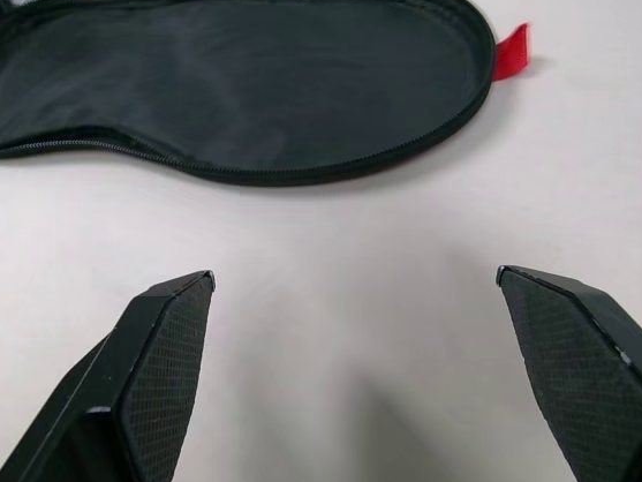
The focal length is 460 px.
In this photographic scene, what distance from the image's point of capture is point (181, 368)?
79mm

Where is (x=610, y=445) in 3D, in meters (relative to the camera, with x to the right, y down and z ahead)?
(0.043, 0.030, 0.067)

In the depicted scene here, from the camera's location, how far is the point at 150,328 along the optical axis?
0.231 ft

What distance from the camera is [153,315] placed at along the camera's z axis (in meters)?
0.074

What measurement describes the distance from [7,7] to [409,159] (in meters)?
0.303

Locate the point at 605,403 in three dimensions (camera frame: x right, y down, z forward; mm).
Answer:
(43, 24, 68)

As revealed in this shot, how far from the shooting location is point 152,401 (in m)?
0.067

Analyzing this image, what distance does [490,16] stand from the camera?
25.3 centimetres

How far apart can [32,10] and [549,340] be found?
342 mm

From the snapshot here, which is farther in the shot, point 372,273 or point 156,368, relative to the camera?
point 372,273

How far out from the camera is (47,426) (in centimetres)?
5.6

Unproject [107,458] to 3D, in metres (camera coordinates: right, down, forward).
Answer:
(-0.029, 0.029, 0.059)

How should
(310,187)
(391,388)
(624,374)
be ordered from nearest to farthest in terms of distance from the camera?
1. (624,374)
2. (391,388)
3. (310,187)

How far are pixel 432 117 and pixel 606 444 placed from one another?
155mm

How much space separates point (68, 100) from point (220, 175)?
10.8 cm

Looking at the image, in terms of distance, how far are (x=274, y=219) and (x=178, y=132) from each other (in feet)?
0.223

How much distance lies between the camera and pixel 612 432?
67 millimetres

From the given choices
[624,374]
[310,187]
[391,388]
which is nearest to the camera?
[624,374]

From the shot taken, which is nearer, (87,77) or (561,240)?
(561,240)

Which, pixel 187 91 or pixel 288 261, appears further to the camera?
pixel 187 91

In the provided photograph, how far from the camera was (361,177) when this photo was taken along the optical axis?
0.186m

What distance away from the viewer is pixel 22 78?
0.248 metres

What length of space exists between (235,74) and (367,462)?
0.183 m
